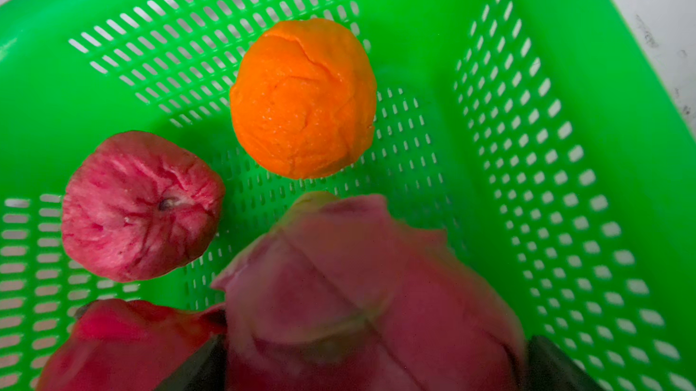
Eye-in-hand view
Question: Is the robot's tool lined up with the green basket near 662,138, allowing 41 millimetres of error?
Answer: No

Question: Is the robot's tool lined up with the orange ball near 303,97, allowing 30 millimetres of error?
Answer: No

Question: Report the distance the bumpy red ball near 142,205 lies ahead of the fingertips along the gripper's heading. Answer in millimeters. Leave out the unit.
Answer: 62

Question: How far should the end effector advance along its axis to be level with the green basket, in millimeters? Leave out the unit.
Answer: 11

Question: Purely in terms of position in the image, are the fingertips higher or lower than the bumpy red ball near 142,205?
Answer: Lower

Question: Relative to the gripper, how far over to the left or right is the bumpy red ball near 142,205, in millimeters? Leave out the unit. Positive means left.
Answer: 110

